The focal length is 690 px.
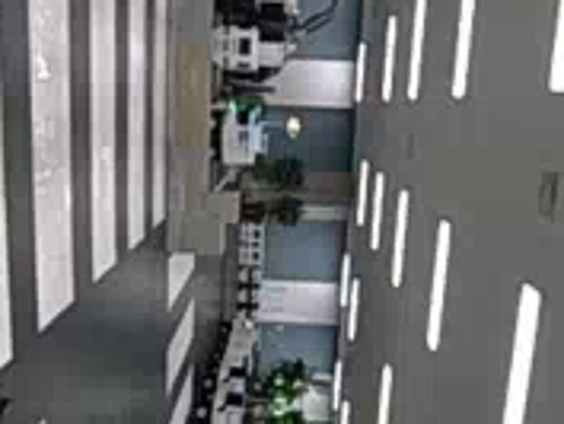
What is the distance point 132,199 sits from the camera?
5076mm

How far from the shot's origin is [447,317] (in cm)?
626.7

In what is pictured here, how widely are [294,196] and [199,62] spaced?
22.807ft

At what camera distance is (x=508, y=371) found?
14.970ft

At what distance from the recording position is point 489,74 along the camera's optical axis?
560.9cm

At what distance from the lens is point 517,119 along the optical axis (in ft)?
15.85

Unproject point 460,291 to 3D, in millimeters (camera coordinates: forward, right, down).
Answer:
(5943, 1509, 689)

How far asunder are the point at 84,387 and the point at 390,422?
206.28 inches

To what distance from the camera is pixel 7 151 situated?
2.81m

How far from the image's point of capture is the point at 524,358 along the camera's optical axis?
14.015 ft

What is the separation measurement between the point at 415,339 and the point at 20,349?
515.9cm

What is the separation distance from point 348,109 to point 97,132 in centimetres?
995.0

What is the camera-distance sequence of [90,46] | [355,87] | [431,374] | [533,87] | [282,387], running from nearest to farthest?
[90,46]
[533,87]
[431,374]
[282,387]
[355,87]

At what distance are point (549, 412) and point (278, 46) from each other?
23.248ft

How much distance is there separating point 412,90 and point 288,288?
623.0 centimetres

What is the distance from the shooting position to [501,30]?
5333 millimetres

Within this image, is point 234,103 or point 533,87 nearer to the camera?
point 533,87

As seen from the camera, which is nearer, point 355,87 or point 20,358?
point 20,358

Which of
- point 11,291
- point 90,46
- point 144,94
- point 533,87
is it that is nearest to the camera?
point 11,291

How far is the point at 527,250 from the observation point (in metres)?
4.43

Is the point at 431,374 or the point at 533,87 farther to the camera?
the point at 431,374

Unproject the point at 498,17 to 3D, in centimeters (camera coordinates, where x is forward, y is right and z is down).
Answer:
(542.1, 161.6, -144.9)

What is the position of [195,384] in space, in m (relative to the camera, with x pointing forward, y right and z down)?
(9.079, -1.162, 2.318)
